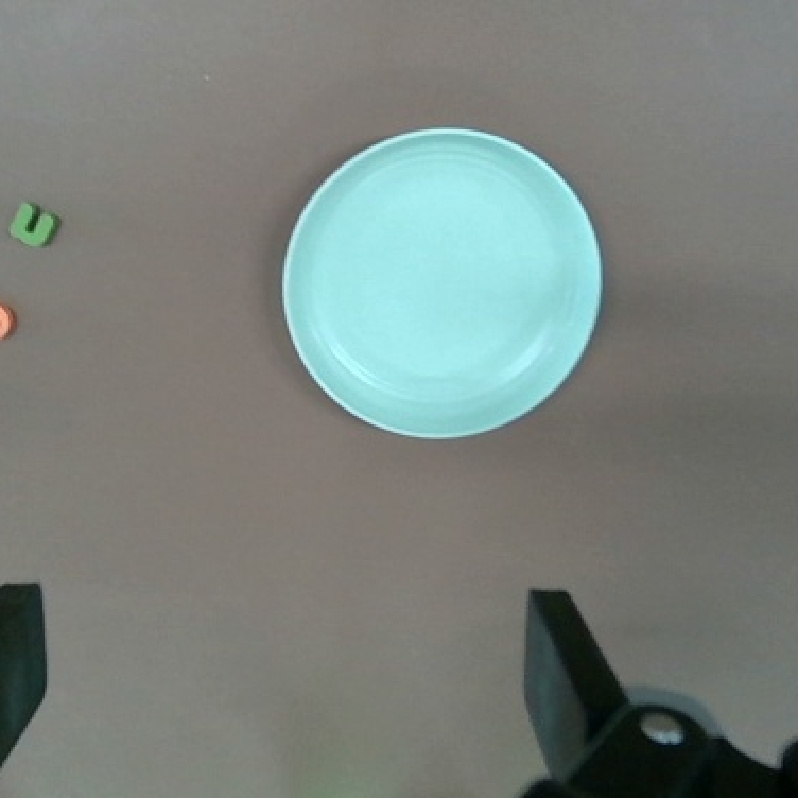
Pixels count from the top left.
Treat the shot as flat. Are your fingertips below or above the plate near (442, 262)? below
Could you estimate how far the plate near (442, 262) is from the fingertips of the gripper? 38.4 centimetres
